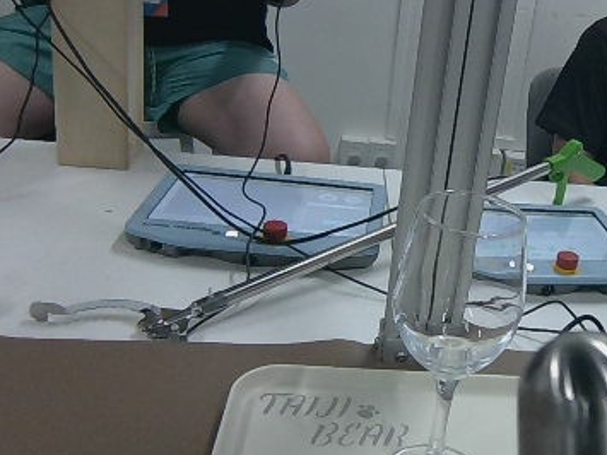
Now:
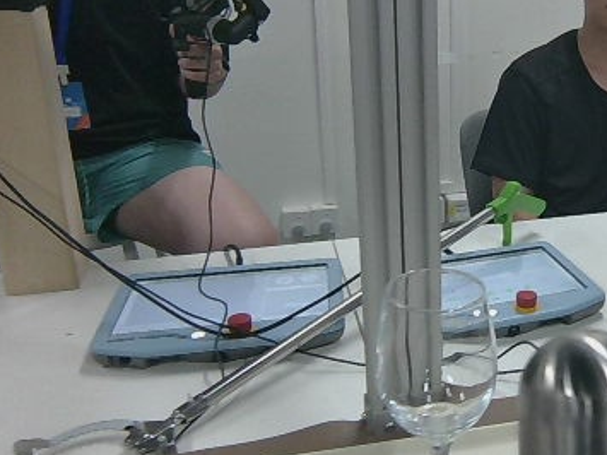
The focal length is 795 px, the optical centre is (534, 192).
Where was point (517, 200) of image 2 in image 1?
[575, 161]
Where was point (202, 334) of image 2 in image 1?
[236, 234]
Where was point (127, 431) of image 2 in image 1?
[142, 314]
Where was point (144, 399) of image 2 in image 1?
[167, 286]
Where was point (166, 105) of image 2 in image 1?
[245, 8]
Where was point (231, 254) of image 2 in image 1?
[281, 163]
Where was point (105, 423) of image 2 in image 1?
[123, 302]
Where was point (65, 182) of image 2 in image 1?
[132, 62]
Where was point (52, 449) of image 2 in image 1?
[66, 316]
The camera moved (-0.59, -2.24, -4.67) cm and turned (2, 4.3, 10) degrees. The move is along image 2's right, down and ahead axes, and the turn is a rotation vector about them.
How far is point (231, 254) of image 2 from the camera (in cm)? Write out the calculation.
Match in image 1: (281, 163)
Lens distortion: small
With the camera's turn undone = (281, 163) rotated by (-2, -4.3, -10) degrees = (215, 241)
Parallax in x = 215 - 231 = -16 px
Pixels from centre = 215 - 534 = -319 px
Depth = (focal length × move right - pixels from centre × move ahead) / parallax = (795 × (-0.59) - (-319) × (-4.67)) / (-16) = (-469.05 - 1489.73) / (-16) = -1958.78 / (-16) = 122.4 cm
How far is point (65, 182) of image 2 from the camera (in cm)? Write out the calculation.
Match in image 1: (132, 62)
Lens distortion: small
With the camera's turn undone = (132, 62) rotated by (-2, -4.3, -10) degrees = (41, 165)
Parallax in x = 41 - 65 = -24 px
Pixels from centre = 41 - 534 = -493 px
Depth = (focal length × move right - pixels from centre × move ahead) / parallax = (795 × (-0.59) - (-493) × (-4.67)) / (-24) = (-469.05 - 2302.31) / (-24) = -2771.36 / (-24) = 115.5 cm
